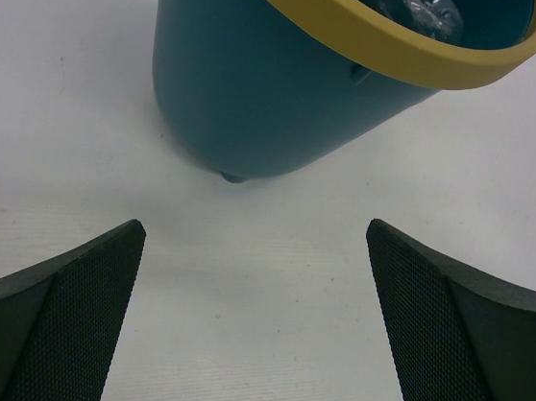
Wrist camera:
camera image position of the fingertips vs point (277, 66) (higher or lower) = lower
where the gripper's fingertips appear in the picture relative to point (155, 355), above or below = above
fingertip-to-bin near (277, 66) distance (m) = 0.10
